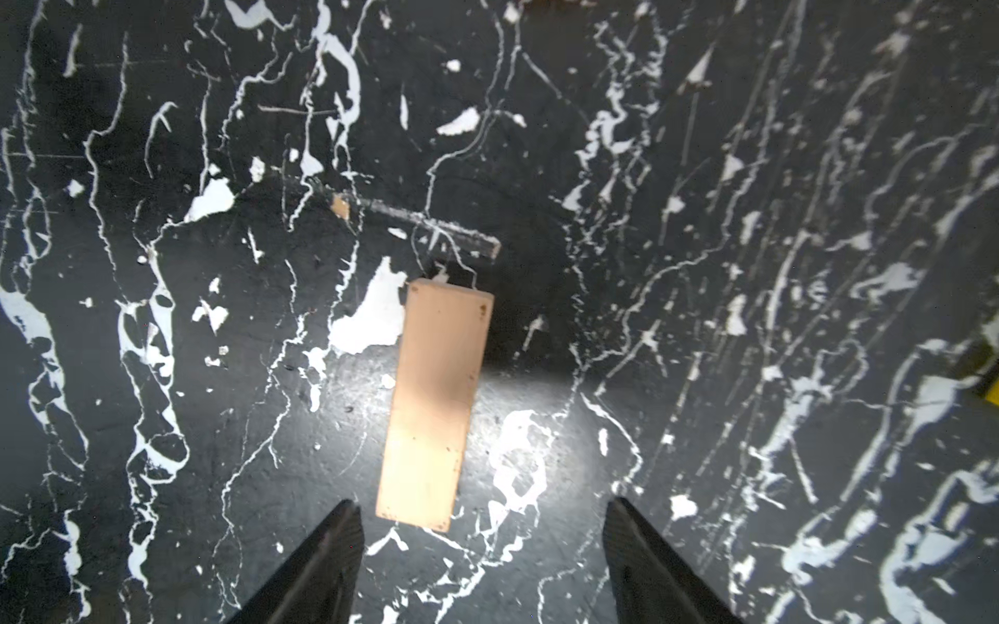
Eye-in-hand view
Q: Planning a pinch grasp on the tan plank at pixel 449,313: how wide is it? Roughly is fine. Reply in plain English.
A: The real-world width of the tan plank at pixel 449,313 is close to 3 centimetres.
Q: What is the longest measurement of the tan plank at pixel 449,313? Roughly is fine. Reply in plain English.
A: The longest side of the tan plank at pixel 449,313 is approximately 9 centimetres.
